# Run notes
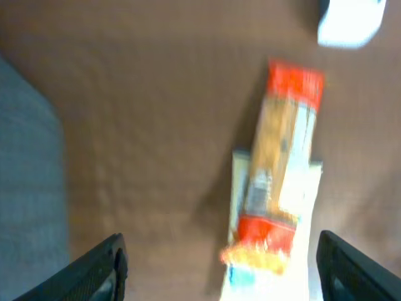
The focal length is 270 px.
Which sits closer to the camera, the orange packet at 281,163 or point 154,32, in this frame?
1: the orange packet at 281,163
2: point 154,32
1: the orange packet at 281,163
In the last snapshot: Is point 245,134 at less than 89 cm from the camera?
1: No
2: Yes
2: Yes
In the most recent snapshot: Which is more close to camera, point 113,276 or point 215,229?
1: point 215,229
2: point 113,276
2: point 113,276
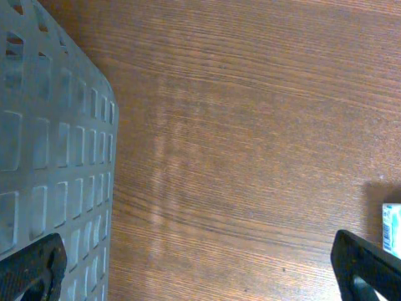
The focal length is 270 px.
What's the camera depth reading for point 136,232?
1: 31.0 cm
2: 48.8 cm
1: 31.0 cm
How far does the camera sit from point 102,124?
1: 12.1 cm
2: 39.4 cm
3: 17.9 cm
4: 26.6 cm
4: 26.6 cm
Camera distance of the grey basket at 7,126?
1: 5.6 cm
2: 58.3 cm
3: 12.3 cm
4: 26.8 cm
3: 12.3 cm
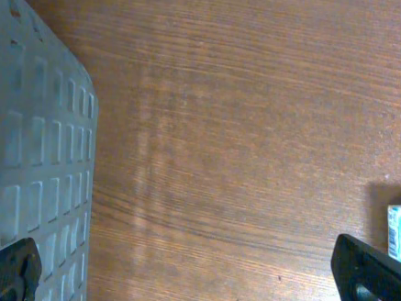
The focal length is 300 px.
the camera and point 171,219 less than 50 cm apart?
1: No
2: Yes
2: Yes
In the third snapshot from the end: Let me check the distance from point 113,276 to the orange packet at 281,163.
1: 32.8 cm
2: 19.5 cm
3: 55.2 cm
1: 32.8 cm
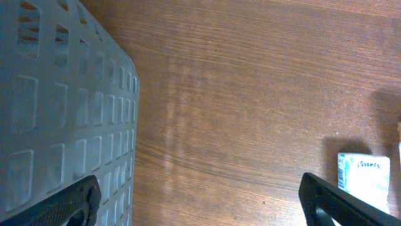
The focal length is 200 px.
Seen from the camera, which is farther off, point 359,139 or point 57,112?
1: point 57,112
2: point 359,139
2: point 359,139
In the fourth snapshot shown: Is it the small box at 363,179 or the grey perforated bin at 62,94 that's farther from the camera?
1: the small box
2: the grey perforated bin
1: the small box
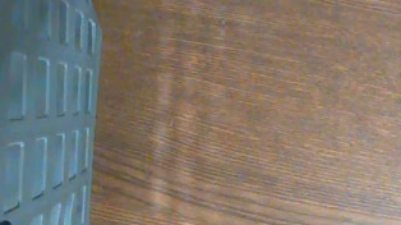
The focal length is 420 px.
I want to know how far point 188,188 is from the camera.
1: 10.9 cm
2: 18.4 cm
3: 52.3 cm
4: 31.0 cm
4: 31.0 cm
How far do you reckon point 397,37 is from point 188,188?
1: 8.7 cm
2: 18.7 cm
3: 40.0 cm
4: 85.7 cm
2: 18.7 cm
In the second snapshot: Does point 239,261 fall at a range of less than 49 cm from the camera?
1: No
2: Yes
2: Yes
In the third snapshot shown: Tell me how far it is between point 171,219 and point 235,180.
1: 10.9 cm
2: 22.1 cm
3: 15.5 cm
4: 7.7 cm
4: 7.7 cm
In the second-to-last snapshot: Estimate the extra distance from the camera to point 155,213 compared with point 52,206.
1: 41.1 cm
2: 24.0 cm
2: 24.0 cm
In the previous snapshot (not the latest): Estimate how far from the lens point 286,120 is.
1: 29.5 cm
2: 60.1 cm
1: 29.5 cm
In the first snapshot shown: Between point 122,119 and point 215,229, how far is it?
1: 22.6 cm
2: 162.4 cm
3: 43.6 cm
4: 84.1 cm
1: 22.6 cm
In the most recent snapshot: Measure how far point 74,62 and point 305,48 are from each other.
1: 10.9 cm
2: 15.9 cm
2: 15.9 cm
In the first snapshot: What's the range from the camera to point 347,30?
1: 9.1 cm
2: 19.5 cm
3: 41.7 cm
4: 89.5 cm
3: 41.7 cm
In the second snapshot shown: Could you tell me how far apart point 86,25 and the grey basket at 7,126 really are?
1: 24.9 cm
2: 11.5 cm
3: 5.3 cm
1: 24.9 cm
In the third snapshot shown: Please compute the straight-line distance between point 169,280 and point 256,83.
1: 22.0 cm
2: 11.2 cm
1: 22.0 cm
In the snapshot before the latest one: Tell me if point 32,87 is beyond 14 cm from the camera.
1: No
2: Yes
1: No
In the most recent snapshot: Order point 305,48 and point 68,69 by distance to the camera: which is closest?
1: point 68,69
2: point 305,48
1: point 68,69
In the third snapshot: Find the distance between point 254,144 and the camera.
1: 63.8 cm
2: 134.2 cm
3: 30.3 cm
3: 30.3 cm
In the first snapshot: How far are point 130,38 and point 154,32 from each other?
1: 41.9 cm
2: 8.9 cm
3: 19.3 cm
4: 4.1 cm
4: 4.1 cm
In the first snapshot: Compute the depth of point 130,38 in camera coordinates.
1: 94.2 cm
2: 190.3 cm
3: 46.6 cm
3: 46.6 cm
